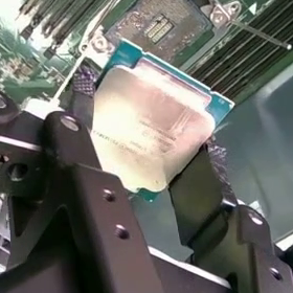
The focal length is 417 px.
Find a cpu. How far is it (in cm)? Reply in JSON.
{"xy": [154, 116], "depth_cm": 14.1}
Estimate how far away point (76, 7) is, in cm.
28.8
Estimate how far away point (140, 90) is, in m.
0.136
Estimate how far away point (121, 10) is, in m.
0.289
